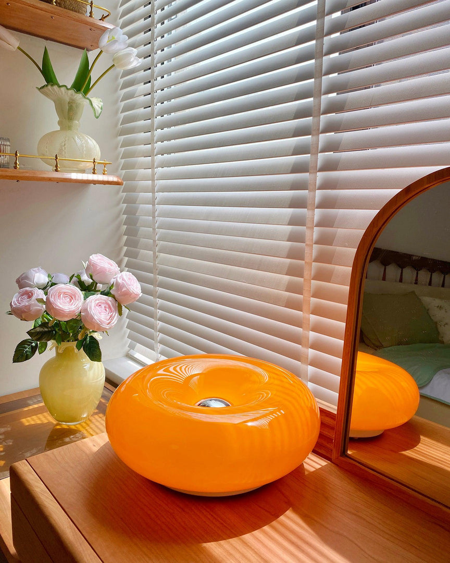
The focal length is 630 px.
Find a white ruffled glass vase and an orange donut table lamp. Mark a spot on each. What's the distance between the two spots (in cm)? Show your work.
White ruffled glass vase: at (69, 130), depth ≈ 141.7 cm
Orange donut table lamp: at (212, 423), depth ≈ 91.0 cm
Offset in the image plane ≈ 63.3 cm
Depth offset = 141.7 − 91.0 = 50.7 cm
Distance = √(offset in the image plane² + depth offset²) = √(63.3² + 50.7²) = 81.1 cm
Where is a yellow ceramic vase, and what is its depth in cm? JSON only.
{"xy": [71, 384], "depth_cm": 130.0}
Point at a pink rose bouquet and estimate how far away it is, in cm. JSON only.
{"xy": [72, 305], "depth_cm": 119.9}
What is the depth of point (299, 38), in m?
1.11
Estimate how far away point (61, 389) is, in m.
1.30
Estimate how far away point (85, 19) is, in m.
1.36
